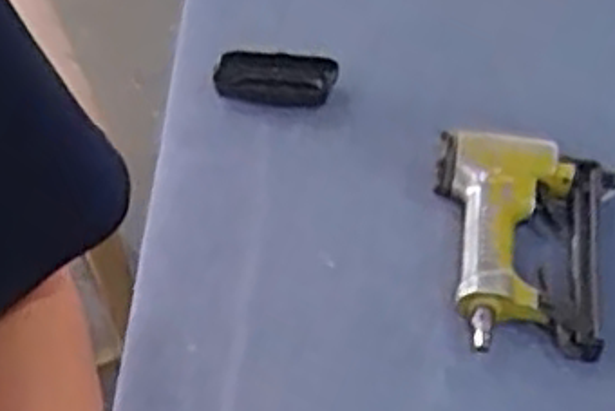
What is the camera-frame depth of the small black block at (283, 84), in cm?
91.6
